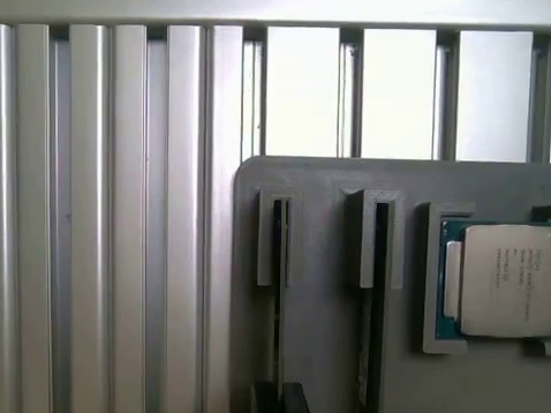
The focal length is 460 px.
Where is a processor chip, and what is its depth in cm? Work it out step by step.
Location: (511, 277)
Opposite edges: (512, 337), (516, 224)
Apparent span = √((516 − 512)² + (337 − 224)²) = 113 px
Actual span ≈ 4.3 cm
Depth = focal length × actual span ÷ apparent span = 460 × 4.3 ÷ 113 = 17.5 cm
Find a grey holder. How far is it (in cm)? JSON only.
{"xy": [330, 184], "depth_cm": 18.3}
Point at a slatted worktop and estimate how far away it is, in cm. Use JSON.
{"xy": [44, 277], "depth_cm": 19.1}
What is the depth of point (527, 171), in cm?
18.2
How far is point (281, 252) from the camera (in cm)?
15.9
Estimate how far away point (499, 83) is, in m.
0.186
